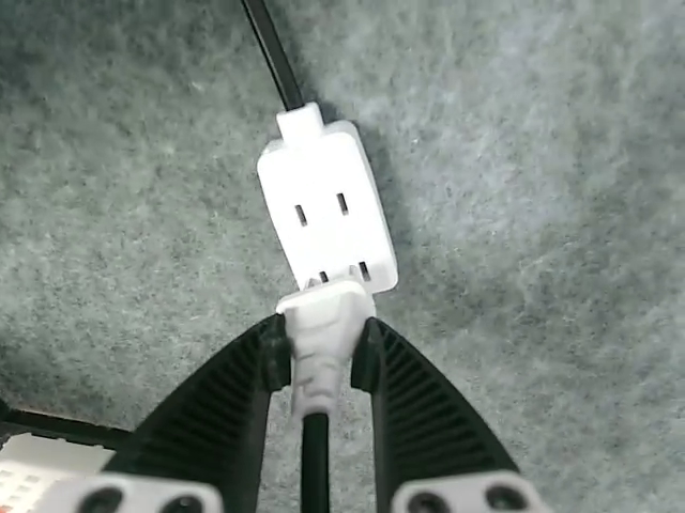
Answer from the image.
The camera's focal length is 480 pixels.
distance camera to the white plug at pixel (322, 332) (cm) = 12.7
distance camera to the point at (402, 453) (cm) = 8.7
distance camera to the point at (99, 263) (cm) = 17.0
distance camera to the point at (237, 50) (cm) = 13.7
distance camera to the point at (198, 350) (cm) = 18.6
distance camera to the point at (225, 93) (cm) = 14.2
